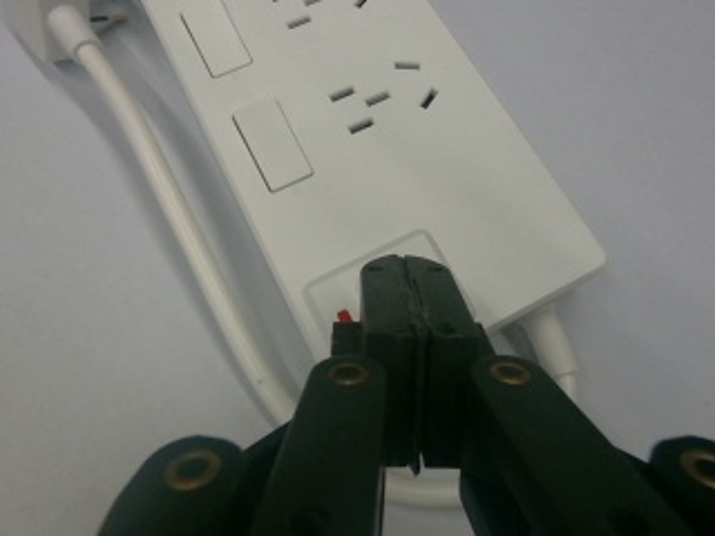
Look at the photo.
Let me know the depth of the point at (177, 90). about 17.4 cm
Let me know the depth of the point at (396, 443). about 7.6 cm
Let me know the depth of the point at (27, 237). about 15.5 cm
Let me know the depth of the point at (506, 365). about 6.9 cm
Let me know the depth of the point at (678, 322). about 15.1 cm
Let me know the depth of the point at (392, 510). about 13.1 cm
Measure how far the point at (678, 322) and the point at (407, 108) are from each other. about 10.8 cm
